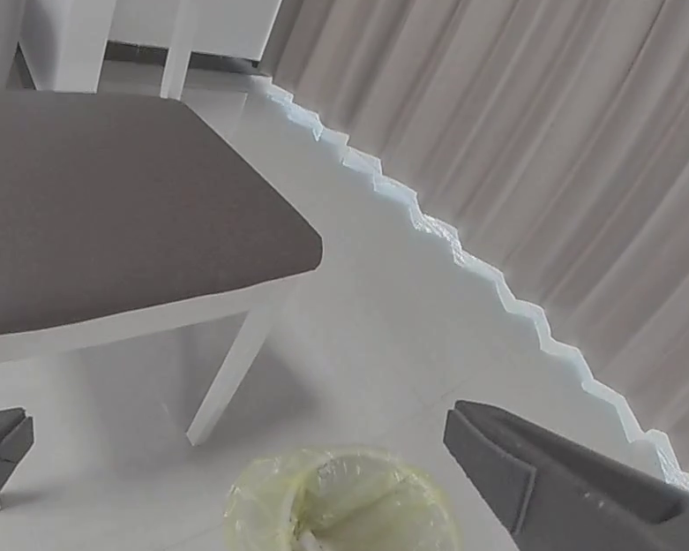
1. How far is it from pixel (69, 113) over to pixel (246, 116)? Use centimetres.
144.4 centimetres
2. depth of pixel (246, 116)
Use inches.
The camera is 71.0 inches from pixel (246, 116).
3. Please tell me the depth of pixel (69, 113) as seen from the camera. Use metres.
I'd say 0.442 metres.
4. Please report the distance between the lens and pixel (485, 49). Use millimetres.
Approximately 1507 millimetres.
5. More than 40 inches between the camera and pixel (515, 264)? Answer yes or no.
Yes.
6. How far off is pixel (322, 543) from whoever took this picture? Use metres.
About 0.652 metres from the camera.
